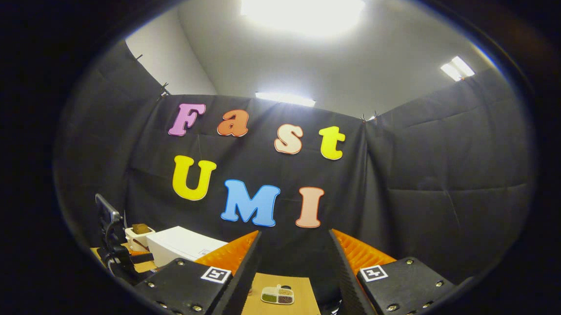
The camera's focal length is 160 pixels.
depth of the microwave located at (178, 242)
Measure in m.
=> 0.495 m
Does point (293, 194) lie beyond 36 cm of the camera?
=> yes
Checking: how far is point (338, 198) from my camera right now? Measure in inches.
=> 35.4 in
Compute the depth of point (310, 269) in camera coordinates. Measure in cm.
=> 69.2 cm
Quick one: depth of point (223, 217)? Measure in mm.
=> 803 mm
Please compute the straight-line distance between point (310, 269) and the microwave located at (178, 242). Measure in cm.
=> 75.6 cm
